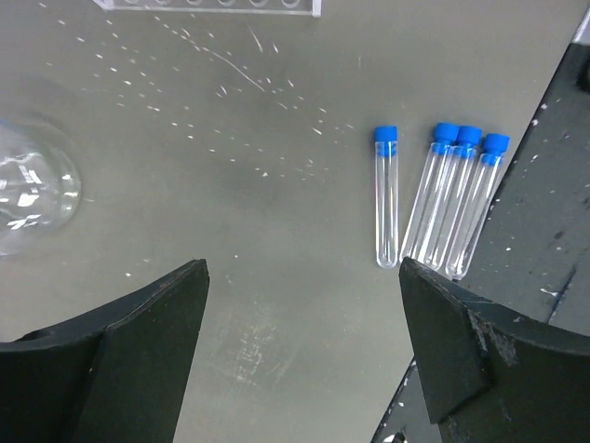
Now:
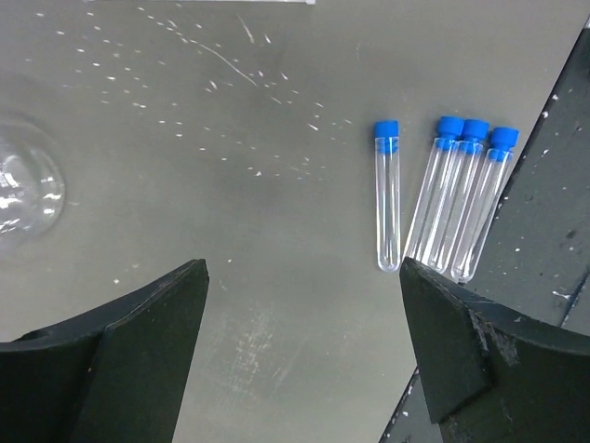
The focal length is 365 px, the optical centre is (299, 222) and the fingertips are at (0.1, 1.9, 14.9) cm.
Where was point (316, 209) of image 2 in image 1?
[319, 209]
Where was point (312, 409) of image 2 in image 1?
[312, 400]
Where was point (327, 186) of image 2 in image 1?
[329, 187]
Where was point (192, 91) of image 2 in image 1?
[203, 96]
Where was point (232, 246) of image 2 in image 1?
[238, 242]
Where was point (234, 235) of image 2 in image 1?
[241, 232]
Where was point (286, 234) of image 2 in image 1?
[289, 232]
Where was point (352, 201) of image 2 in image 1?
[353, 201]
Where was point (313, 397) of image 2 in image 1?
[313, 388]
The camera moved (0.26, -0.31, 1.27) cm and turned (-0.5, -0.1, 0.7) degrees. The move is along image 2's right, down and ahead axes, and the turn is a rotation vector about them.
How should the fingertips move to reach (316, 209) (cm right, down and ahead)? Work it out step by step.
Same point in image 1: (319, 209)
Lens distortion: small
Without the rotation = (319, 209) rotated by (0.5, 0.1, -0.7) degrees = (319, 206)
Disparity in x = 319 − 316 = 3 px, too small to triangulate
Depth by eye ≈ 21.4 cm
Right of the camera = (x − centre x) × depth / focal length = (316 − 299) × 21.4 / 365 = 1.0 cm
Down from the camera = (y − centre y) × depth / focal length = (209 − 222) × 21.4 / 365 = -0.8 cm
From the fingertips = (right, down, depth) − fingertips = (1.0, -0.8, 21.4) − (0.1, 1.9, 14.9) = (0.9, -2.7, 6.5) cm
Between the fingers? no
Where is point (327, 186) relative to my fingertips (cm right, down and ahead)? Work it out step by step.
Same point in image 1: (329, 187)
Lens distortion: small
Without the rotation = (329, 187) rotated by (0.5, 0.1, -0.7) degrees = (329, 183)
Disparity in y = 183 − 186 = -3 px, too small to triangulate
Depth by eye ≈ 21.2 cm
Right of the camera = (x − centre x) × depth / focal length = (327 − 299) × 21.2 / 365 = 1.6 cm
Down from the camera = (y − centre y) × depth / focal length = (186 − 222) × 21.2 / 365 = -2.1 cm
From the fingertips = (right, down, depth) − fingertips = (1.6, -2.1, 21.2) − (0.1, 1.9, 14.9) = (1.5, -4.0, 6.3) cm
Between the fingers? no
